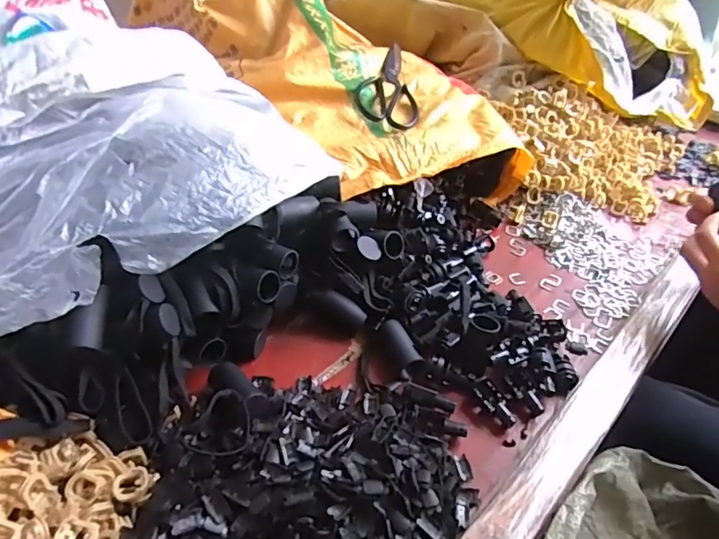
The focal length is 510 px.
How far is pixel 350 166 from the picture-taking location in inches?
25.96

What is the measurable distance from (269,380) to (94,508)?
0.605 ft

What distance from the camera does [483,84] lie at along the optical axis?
85.9 cm

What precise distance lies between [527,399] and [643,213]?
43.9cm

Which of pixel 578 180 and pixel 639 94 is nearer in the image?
pixel 578 180

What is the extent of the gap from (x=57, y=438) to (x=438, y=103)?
634 mm

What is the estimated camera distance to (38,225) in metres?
0.387

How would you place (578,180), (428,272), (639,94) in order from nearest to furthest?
(428,272), (578,180), (639,94)

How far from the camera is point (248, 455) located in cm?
42.7

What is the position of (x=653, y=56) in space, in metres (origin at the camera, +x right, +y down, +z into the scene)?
(0.549, -0.398, 0.924)

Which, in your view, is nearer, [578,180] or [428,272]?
[428,272]

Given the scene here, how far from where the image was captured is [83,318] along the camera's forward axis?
42.4 cm

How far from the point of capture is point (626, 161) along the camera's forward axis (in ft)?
2.817

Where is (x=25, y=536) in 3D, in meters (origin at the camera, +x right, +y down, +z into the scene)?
(-0.236, 0.189, 0.367)

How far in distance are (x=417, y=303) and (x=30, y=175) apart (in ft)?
1.237

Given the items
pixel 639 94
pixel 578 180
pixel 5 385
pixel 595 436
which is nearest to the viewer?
pixel 5 385

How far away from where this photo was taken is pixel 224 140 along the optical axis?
0.486 metres

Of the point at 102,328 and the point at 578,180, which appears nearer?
the point at 102,328

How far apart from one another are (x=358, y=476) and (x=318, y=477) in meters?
0.032

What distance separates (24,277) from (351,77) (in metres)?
0.531

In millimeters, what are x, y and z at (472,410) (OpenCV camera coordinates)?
(115, 143, 509)

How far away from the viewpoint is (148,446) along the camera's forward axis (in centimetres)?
44.3

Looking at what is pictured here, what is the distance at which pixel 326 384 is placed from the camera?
0.525 metres
